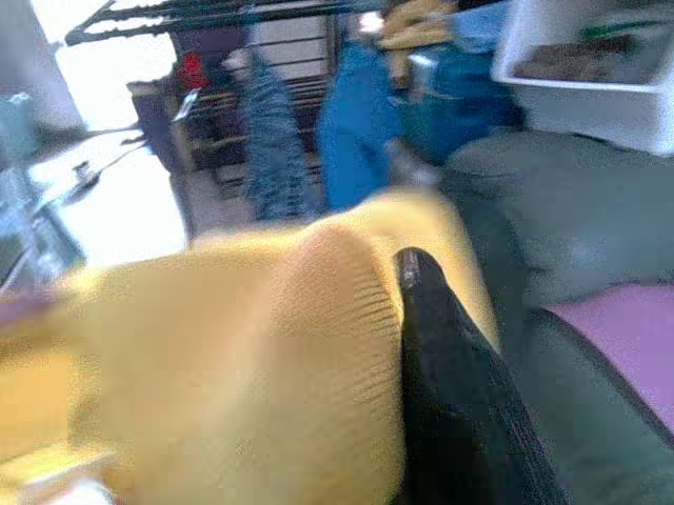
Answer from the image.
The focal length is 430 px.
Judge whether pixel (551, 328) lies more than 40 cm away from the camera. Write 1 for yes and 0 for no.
1
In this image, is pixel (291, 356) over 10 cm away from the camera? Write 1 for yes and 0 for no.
0
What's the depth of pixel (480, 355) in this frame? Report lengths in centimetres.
6.1 cm
